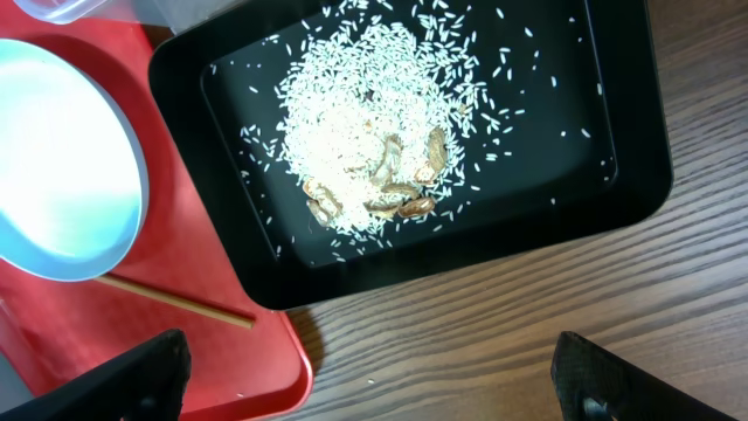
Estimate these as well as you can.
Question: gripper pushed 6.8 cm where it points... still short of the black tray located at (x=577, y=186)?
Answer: Yes.

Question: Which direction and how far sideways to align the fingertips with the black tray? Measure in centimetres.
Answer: Right 13.4 cm.

